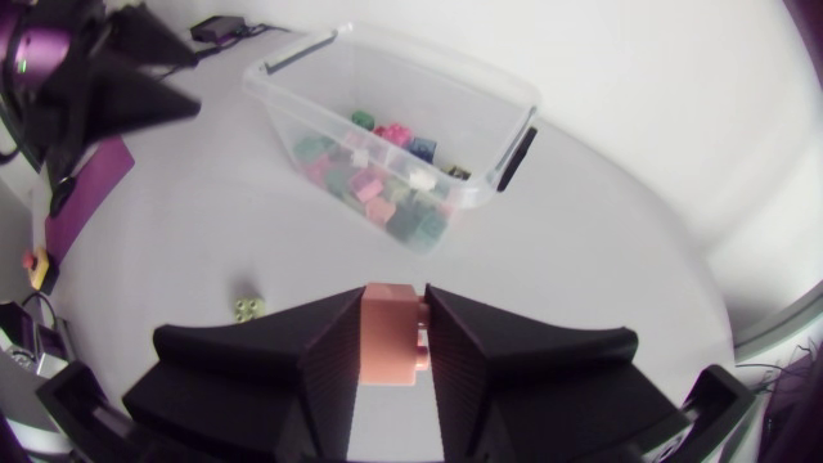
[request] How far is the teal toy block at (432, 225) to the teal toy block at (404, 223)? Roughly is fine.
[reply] 40 millimeters.
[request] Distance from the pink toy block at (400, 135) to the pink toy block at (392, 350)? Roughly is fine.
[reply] 341 millimeters.
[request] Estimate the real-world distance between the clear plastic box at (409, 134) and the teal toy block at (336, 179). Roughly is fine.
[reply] 137 millimeters.
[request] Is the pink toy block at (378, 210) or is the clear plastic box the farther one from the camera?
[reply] The clear plastic box.
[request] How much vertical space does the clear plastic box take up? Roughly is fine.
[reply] 178 millimeters.
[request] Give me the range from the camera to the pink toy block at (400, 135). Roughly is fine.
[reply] 396 millimeters.
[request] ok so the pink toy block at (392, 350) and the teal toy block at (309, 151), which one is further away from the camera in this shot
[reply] The teal toy block.
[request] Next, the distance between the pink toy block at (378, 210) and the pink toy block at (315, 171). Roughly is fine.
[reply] 101 millimeters.
